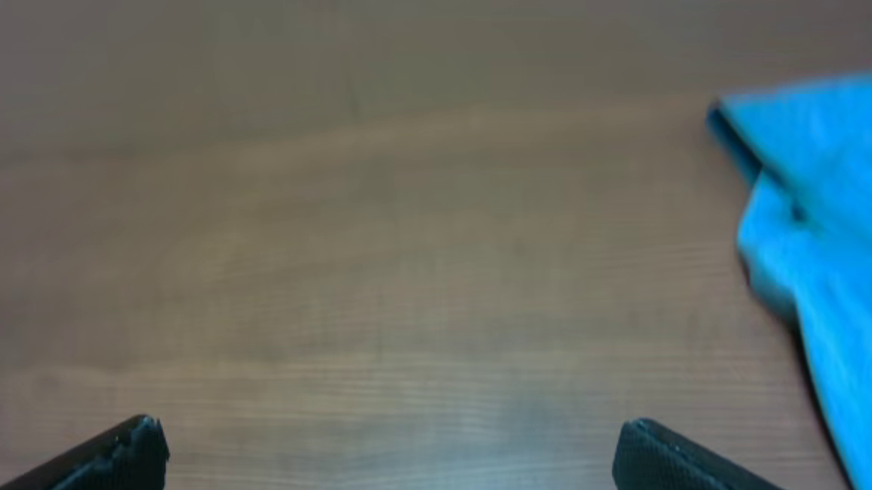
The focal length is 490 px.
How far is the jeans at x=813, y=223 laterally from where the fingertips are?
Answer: Right by 32.7 cm
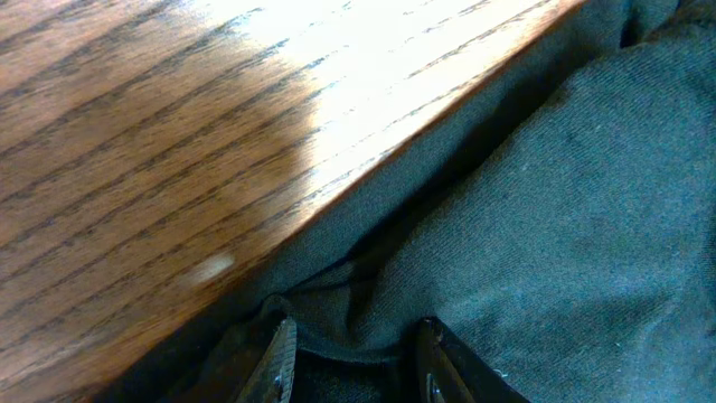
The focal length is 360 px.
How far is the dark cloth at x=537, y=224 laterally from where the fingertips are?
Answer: Right by 5.4 cm
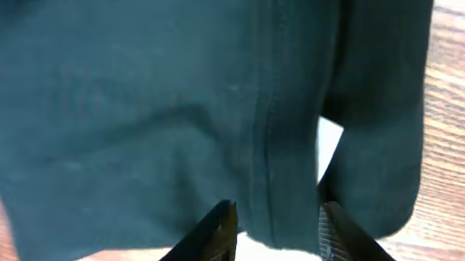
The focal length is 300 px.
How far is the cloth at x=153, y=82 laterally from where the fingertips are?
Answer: Left by 7.0 cm
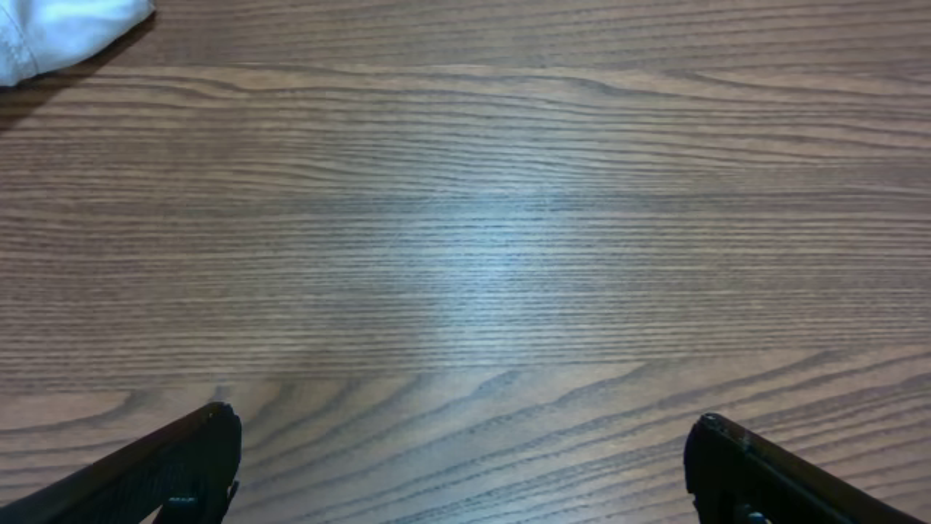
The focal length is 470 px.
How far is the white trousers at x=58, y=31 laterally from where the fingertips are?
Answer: Left by 18.2 cm
